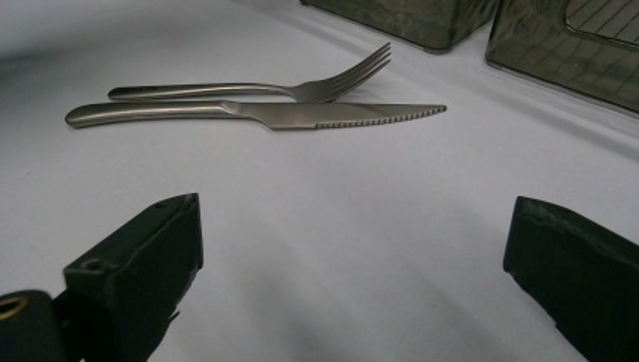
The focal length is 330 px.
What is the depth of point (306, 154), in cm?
16.9
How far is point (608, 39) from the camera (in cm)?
14.9
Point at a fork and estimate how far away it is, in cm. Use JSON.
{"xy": [315, 91], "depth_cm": 19.7}
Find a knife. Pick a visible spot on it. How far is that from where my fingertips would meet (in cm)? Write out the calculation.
Where the fingertips would meet: pixel (344, 206), depth ≈ 11.2 cm
Knife: pixel (282, 116), depth ≈ 18.5 cm
Forward = object depth − fingertip depth = 18.5 − 11.2 = 7.3 cm
Right of the fingertips ≈ -2.9 cm
Down from the fingertips ≈ -4.5 cm
Straight-line distance = √(forward² + right² + down²) = √(7.3² + (-2.9)² + (-4.5)²) = 9.1 cm
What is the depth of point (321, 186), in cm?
15.5
